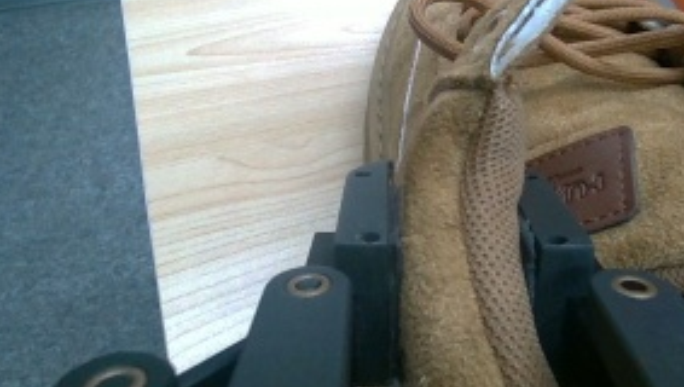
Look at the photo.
> camera distance: point (76, 22) less than point (209, 32)? Yes or no?
No.
> camera distance: point (344, 119) less than point (583, 344)? Yes or no?
No.
> camera distance: point (496, 342) less than point (192, 197)? Yes or no?
Yes.
> Guess how far point (470, 274) is from the lens. Use a full sentence.
The camera sees point (470, 274) at a depth of 7.7 centimeters.
> How far is point (192, 197) away from point (344, 119)? Tell me briefly.
Straight-line distance, point (192, 197) to point (344, 119): 7.4 centimeters.
